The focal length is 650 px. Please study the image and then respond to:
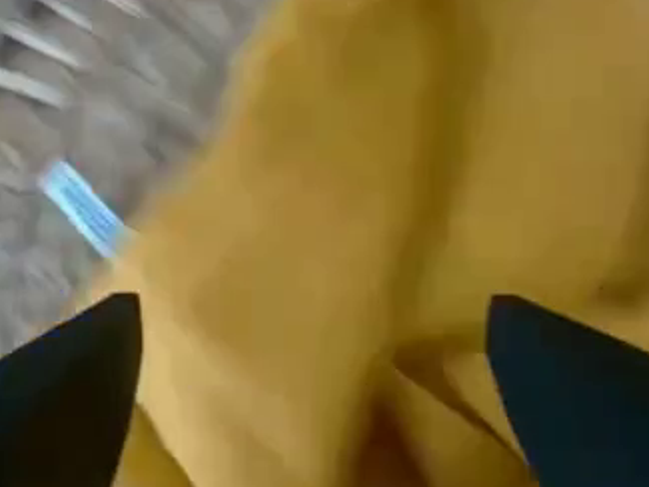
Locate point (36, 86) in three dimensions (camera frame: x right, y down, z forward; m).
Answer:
(-0.098, -0.053, 0.208)

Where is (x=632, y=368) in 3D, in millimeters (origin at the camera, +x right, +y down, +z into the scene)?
(37, 15, 83)

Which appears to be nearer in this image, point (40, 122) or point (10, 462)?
point (10, 462)

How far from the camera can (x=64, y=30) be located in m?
0.208

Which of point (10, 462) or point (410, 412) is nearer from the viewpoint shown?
point (10, 462)

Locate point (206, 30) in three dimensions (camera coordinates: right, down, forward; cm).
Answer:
(-3.7, -6.7, 19.8)

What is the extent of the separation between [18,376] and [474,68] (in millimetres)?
147

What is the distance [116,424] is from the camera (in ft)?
0.303

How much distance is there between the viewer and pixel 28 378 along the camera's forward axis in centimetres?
7.1

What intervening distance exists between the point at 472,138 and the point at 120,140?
0.348 ft

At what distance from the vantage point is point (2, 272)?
0.661 feet

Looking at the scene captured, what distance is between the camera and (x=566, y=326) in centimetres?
9.6

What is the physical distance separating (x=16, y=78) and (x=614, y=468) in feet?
0.679

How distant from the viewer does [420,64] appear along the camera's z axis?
17.7 cm

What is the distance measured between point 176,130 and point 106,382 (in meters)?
0.123

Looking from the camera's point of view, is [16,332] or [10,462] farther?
[16,332]

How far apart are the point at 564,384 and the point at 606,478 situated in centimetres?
1.2

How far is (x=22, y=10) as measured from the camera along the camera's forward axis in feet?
0.695

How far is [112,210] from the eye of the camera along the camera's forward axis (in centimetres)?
19.5

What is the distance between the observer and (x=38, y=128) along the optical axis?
0.675 feet

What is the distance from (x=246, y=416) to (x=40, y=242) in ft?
0.303
